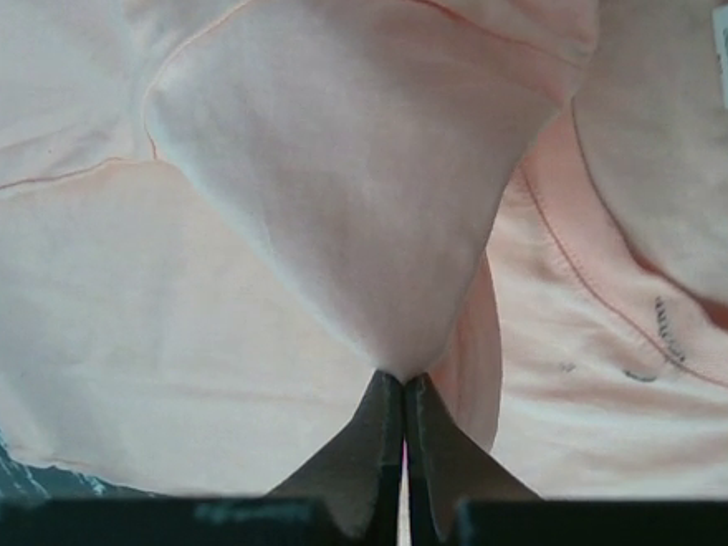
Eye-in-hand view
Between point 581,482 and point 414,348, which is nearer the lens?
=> Point 414,348.
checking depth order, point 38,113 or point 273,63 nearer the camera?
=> Point 273,63.
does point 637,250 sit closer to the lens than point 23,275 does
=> Yep.
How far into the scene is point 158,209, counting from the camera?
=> 12.9 inches.
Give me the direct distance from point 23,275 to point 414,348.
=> 15.1 inches.
